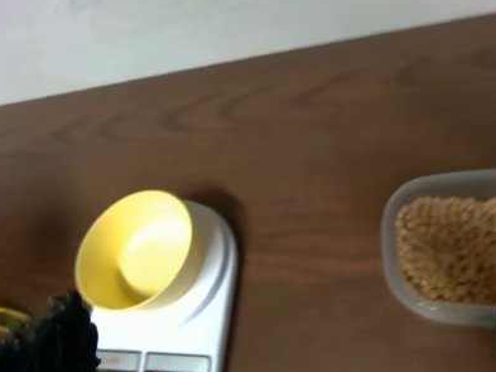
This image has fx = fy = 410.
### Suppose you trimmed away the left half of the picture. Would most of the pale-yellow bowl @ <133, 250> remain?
no

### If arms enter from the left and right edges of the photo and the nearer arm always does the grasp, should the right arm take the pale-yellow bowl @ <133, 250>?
no

